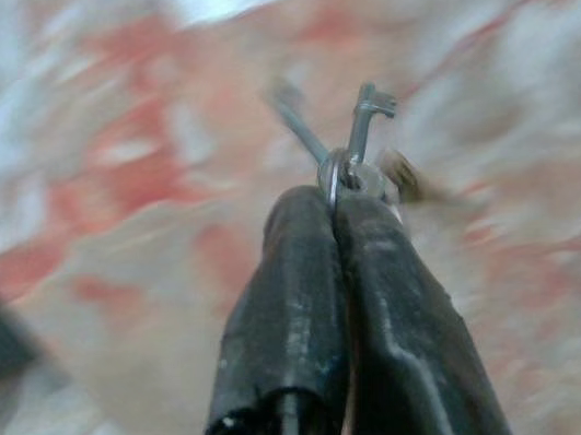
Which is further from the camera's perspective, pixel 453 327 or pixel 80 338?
pixel 80 338

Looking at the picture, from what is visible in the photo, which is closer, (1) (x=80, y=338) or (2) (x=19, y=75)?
(2) (x=19, y=75)

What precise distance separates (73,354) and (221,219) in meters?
0.134

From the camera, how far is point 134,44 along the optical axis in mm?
235

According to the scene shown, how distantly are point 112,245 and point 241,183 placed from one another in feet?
0.293

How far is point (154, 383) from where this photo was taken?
0.331 metres

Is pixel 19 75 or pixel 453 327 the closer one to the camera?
pixel 453 327

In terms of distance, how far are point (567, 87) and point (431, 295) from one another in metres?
0.361

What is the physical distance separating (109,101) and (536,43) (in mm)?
298

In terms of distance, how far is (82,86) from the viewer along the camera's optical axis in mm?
237

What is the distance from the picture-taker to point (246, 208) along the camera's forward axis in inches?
11.59

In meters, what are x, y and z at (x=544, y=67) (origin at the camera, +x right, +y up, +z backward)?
(0.193, 0.115, -0.325)

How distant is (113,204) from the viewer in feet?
0.877

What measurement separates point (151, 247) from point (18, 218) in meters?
0.076

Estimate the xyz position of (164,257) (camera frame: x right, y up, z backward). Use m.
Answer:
(-0.082, -0.025, -0.291)

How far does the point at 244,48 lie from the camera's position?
0.255 meters

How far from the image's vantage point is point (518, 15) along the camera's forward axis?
0.986ft

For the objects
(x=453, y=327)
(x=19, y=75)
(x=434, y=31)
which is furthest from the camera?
(x=434, y=31)

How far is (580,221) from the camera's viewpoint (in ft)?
1.352

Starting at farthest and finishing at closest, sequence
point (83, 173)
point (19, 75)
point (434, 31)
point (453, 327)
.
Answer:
point (434, 31) > point (83, 173) > point (19, 75) > point (453, 327)

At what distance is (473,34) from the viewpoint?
296 mm

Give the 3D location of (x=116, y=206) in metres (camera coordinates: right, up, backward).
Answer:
(-0.106, 0.008, -0.268)

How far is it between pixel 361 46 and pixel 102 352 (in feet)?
0.880
